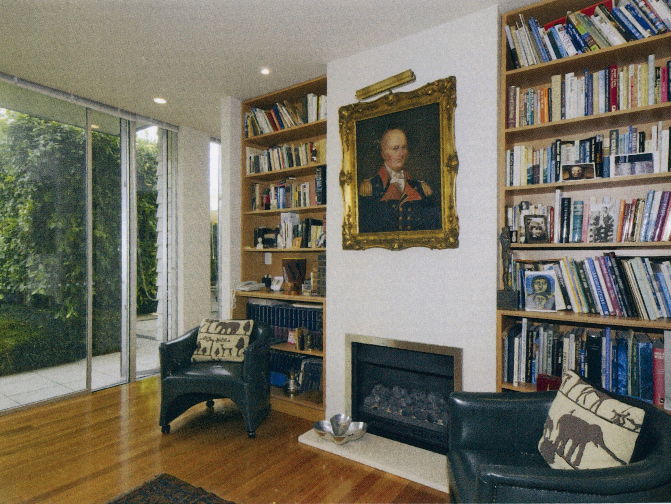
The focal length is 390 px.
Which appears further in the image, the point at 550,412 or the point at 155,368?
the point at 155,368

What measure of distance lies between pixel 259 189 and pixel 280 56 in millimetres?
1232

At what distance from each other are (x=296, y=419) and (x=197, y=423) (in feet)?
2.53

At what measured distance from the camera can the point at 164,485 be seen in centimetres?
220

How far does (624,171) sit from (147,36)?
308 centimetres

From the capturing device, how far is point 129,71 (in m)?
3.24

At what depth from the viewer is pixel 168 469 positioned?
240 centimetres

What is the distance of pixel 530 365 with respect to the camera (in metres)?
2.27

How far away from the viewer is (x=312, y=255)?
370 centimetres

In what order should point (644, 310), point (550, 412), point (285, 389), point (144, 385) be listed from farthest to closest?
point (144, 385) > point (285, 389) > point (644, 310) > point (550, 412)

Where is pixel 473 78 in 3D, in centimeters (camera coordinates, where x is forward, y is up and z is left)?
(244, 108, -86)

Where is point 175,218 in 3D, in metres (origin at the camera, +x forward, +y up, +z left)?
(4.62, 0.39, 1.87)

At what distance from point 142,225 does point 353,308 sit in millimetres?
2757

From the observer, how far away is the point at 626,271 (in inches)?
80.0

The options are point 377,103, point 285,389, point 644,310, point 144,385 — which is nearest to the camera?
point 644,310

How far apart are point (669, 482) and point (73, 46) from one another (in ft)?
13.1

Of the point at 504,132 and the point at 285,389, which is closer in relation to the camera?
the point at 504,132

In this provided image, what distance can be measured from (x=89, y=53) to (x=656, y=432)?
397 centimetres

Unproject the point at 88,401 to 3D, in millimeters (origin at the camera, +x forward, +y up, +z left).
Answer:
(3588, -1360, 2252)

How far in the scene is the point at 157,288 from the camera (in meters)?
4.50

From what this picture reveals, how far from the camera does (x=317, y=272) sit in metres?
3.24

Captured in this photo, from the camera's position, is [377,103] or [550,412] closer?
[550,412]

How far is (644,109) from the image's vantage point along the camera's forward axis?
199 centimetres
